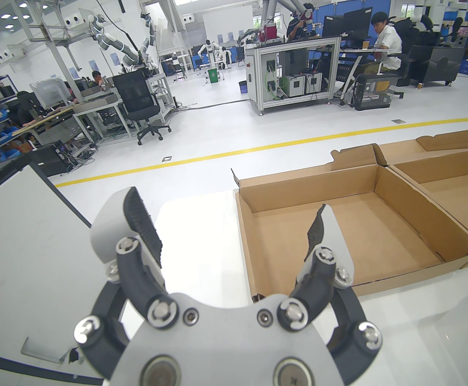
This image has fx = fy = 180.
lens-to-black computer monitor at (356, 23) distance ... 2065 mm.
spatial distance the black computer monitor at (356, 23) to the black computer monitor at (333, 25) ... 446 mm.
